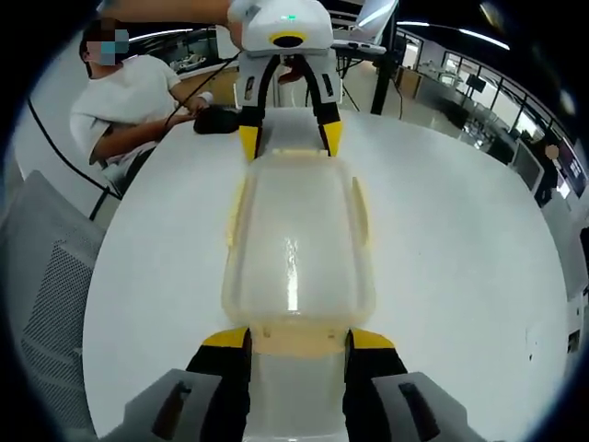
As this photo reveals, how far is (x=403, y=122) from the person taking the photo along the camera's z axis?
1.042 ft

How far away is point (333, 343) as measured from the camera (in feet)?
0.352

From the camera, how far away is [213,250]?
155mm

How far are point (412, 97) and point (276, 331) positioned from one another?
15.503ft

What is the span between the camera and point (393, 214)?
0.179 meters

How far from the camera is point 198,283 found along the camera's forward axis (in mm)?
140

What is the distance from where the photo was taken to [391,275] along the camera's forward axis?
0.478ft

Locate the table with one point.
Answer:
(461, 268)

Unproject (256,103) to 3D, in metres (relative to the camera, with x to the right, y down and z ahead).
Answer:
(-0.040, -0.136, 0.160)

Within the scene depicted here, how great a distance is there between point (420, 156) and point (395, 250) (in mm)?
202

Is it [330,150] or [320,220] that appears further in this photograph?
[330,150]

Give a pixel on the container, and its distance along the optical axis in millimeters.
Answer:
[296, 243], 158 millimeters

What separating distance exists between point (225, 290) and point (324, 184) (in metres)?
0.137

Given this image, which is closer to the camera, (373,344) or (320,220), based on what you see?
(373,344)

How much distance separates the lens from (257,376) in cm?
10.6

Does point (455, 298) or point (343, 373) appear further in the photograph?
point (455, 298)

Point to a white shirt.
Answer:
(121, 101)

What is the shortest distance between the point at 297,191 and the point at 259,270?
0.281 ft

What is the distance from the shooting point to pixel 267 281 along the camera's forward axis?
142 millimetres

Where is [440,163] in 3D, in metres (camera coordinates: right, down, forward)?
(0.245, -0.125, 0.243)
